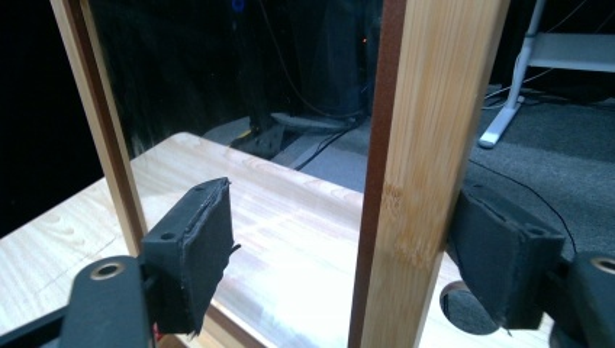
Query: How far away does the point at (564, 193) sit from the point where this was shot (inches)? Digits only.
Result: 46.3
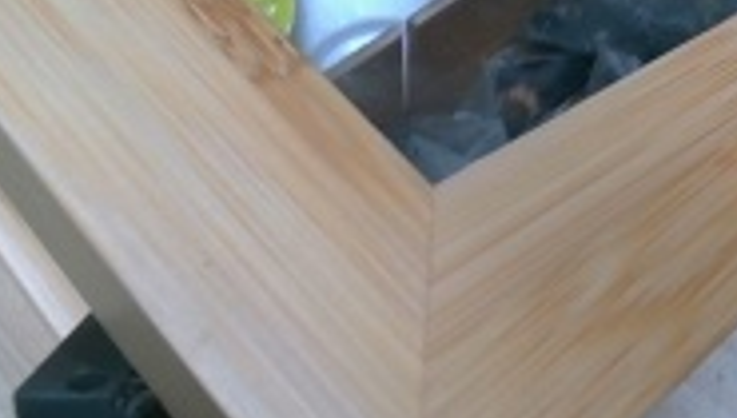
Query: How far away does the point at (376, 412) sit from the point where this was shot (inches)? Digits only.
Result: 2.7
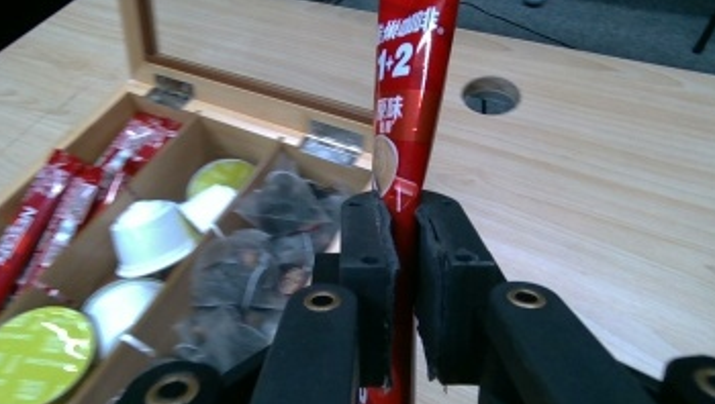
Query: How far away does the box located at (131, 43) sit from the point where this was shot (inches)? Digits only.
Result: 12.6
